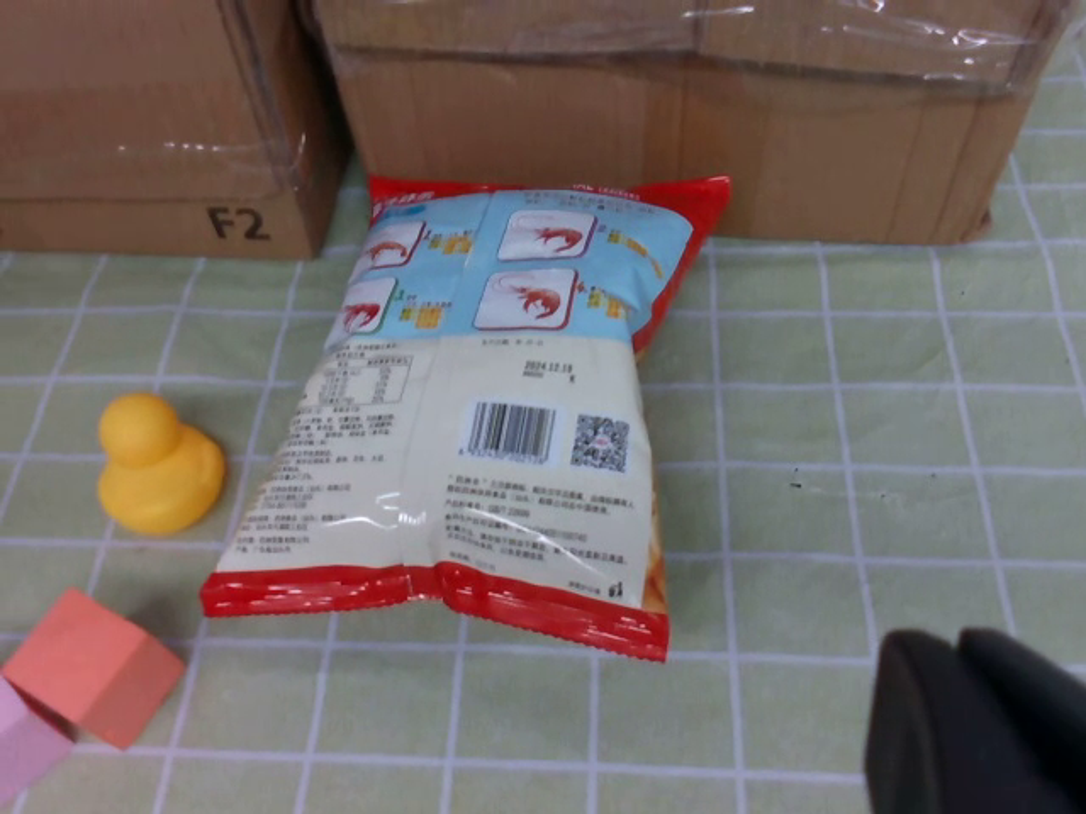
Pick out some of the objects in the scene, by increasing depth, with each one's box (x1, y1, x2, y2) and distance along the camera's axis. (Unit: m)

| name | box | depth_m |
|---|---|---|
| pink block | [2, 588, 183, 750] | 0.332 |
| snack bag | [202, 178, 730, 660] | 0.346 |
| yellow rubber duck | [98, 393, 226, 536] | 0.391 |
| brown cardboard box | [317, 0, 1071, 244] | 0.419 |
| brown cardboard box | [0, 0, 346, 258] | 0.422 |

